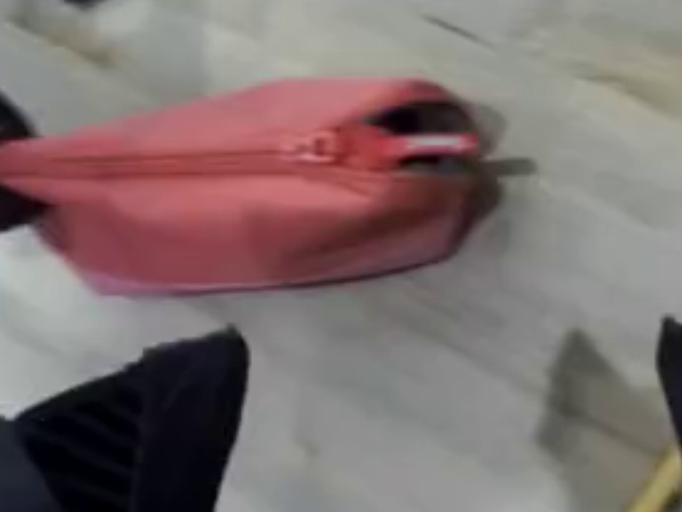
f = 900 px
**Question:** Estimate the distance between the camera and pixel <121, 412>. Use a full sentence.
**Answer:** In this image, the depth of pixel <121, 412> is roughly 0.157 m.

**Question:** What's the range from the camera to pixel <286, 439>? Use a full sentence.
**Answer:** Relative to the camera, pixel <286, 439> sits at a depth of 0.443 m.

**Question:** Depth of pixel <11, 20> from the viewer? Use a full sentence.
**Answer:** Along the camera's viewing axis, pixel <11, 20> is 0.538 m out.

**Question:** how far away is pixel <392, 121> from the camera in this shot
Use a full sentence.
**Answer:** The image puts pixel <392, 121> at a depth of 0.360 m.

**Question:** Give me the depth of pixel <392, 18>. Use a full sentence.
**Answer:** From the viewpoint of this photo, pixel <392, 18> is 0.431 m away.

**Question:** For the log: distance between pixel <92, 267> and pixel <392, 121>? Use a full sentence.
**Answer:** The vector from pixel <92, 267> to pixel <392, 121> has a length of 0.181 m.

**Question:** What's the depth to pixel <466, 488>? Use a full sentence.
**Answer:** Relative to the camera, pixel <466, 488> sits at a depth of 0.399 m.

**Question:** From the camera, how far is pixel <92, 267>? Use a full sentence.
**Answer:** The range from the camera to pixel <92, 267> is 0.458 m.

